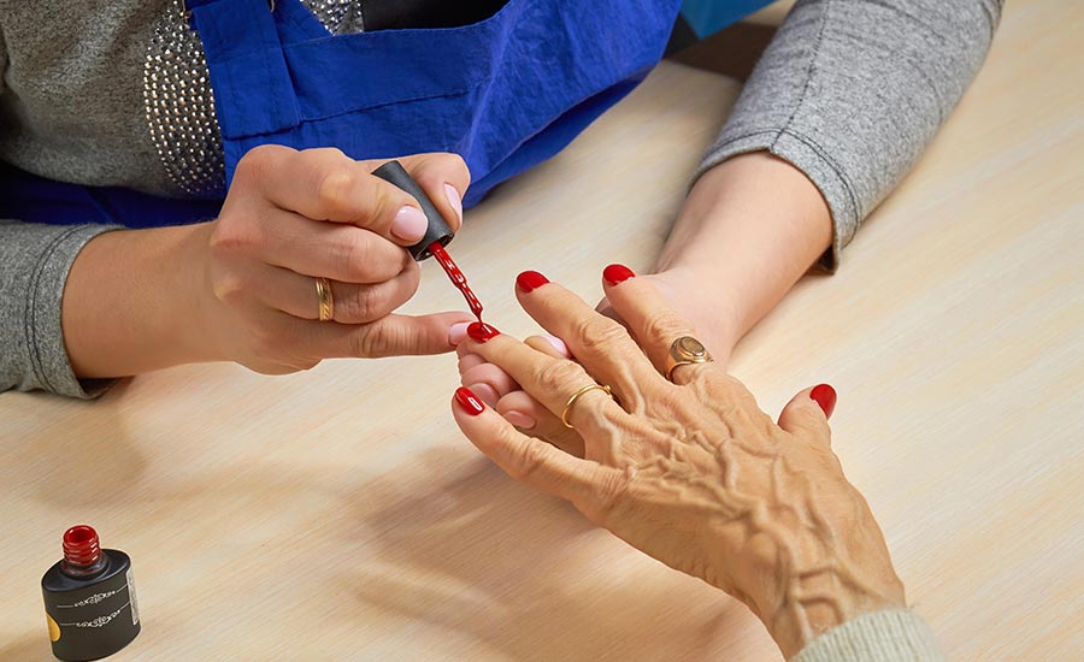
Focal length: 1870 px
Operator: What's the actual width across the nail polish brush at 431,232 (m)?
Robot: 0.017 metres
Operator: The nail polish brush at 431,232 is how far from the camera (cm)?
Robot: 66.0 centimetres
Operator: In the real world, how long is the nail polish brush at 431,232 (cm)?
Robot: 6.5 centimetres
